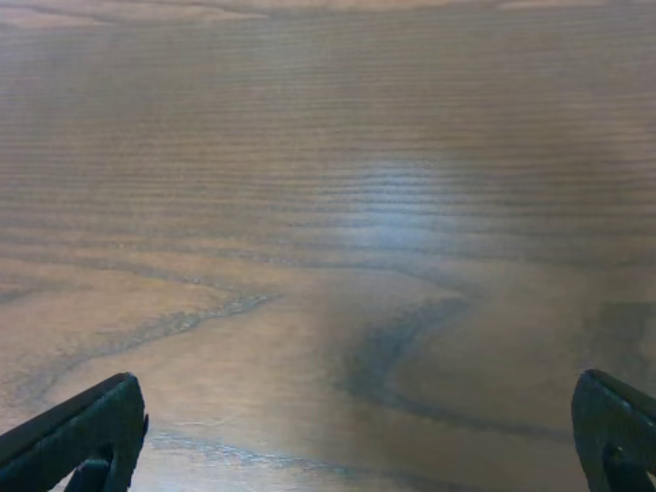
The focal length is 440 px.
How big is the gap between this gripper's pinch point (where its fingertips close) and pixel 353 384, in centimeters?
8.3

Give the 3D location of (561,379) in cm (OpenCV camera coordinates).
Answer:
(8.9, 5.1, 16.4)

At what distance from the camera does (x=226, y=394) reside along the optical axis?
180 millimetres

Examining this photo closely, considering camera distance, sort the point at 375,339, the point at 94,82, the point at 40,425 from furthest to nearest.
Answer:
1. the point at 94,82
2. the point at 375,339
3. the point at 40,425

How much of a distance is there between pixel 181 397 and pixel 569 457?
0.489 feet

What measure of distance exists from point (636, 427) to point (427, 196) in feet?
0.48

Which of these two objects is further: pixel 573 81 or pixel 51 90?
pixel 51 90

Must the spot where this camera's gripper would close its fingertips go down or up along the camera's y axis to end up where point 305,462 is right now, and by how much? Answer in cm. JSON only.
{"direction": "down", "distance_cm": 4.6}

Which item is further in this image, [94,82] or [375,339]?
[94,82]

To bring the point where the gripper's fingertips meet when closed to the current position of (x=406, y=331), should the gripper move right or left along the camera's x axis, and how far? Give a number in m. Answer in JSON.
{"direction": "right", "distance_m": 0.027}

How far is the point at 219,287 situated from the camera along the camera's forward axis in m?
0.20

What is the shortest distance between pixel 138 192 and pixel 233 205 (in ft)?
0.17

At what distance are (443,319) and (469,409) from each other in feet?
0.12

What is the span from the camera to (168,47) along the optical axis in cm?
27.4

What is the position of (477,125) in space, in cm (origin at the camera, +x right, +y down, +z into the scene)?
(7.6, -6.1, 22.0)

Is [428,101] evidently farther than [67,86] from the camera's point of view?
No

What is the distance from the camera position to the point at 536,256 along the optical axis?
0.19 m

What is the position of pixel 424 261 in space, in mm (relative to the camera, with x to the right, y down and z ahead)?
(42, 7, 192)

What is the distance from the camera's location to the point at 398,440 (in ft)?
0.54

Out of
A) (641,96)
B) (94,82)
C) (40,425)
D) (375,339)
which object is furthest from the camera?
(94,82)

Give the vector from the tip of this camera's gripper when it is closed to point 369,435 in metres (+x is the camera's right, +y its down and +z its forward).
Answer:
(0.011, 0.037, 0.071)

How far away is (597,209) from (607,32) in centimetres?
11.6

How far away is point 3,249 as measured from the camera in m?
0.23

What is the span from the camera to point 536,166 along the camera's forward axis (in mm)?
205

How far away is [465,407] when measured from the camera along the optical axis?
6.50 inches

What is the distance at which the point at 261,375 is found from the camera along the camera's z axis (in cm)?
18.1

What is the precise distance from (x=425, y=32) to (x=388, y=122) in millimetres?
69
